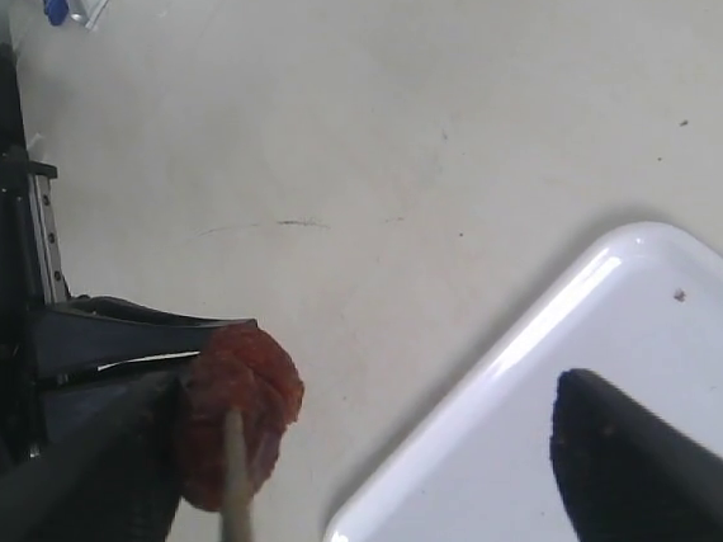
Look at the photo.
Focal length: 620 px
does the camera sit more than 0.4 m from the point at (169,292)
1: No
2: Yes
2: Yes
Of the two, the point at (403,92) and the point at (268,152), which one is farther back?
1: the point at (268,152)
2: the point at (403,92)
1: the point at (268,152)
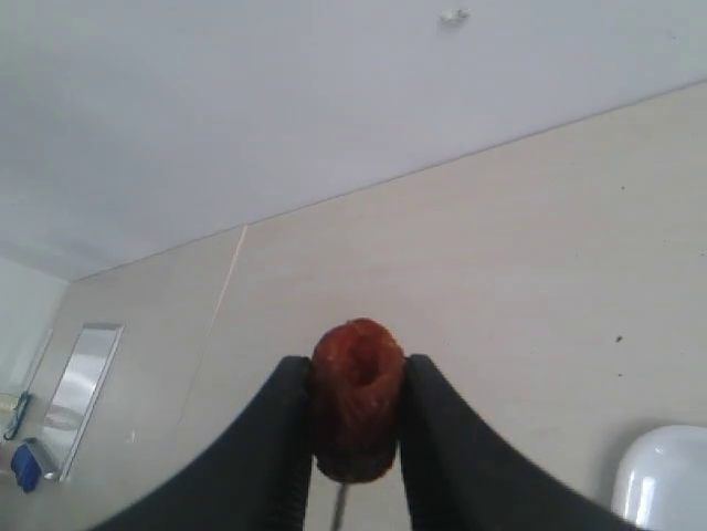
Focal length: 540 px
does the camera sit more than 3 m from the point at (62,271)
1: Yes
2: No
2: No
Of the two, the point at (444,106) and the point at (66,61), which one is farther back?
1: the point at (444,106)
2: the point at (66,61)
2: the point at (66,61)
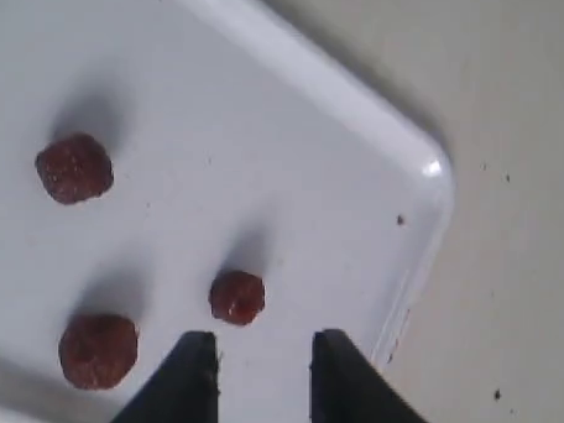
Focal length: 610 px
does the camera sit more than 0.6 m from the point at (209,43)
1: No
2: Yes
1: No
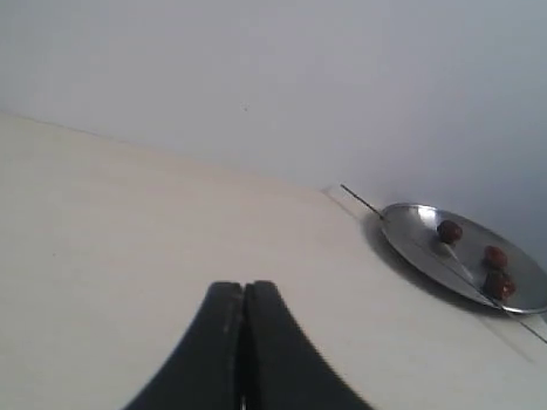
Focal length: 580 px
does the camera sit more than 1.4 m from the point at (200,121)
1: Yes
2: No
2: No
